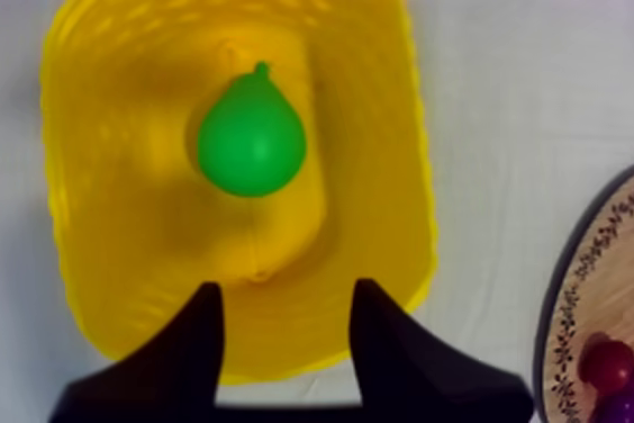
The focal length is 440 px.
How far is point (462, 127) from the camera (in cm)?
31.3
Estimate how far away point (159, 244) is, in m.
0.284
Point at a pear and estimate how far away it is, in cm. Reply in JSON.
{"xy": [251, 135], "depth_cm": 23.9}
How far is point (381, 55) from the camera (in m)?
0.219
